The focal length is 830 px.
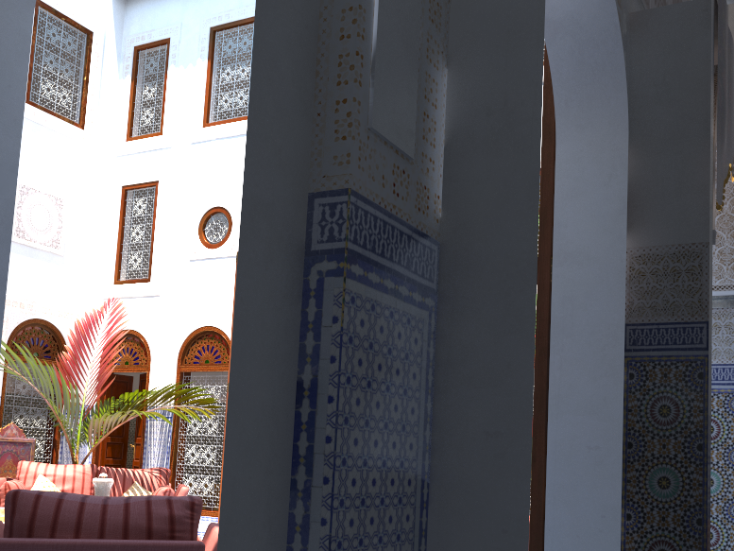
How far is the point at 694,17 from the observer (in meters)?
2.84

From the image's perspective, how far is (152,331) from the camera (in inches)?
303

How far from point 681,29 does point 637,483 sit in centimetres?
153

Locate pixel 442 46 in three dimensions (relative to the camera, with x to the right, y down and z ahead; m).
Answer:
(0.14, -0.40, 1.52)

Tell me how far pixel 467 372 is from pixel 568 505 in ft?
2.27

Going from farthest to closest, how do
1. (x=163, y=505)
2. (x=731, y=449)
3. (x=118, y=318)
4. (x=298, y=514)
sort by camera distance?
(x=118, y=318) > (x=731, y=449) > (x=163, y=505) > (x=298, y=514)

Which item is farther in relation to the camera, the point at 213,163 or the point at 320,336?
the point at 213,163

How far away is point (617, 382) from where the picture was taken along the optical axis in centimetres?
189

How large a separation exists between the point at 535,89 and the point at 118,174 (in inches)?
293

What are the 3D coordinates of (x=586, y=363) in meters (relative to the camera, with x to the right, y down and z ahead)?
(0.52, 0.21, 1.94)

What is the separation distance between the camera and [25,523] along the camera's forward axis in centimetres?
235

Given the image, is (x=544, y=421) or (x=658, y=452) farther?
(x=658, y=452)

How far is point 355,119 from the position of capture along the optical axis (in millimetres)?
1239

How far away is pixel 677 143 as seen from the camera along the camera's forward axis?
277cm

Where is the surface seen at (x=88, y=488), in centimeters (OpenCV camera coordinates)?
(-209, 160, 619)

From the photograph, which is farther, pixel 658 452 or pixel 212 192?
pixel 212 192

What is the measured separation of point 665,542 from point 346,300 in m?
1.82

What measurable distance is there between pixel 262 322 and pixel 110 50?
810 cm

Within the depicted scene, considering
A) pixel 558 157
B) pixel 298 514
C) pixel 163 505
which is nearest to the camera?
pixel 298 514

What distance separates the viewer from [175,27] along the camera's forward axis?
836 cm

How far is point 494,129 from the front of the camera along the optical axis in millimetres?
1462

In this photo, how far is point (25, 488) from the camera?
587 cm

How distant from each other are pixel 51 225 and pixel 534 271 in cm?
709
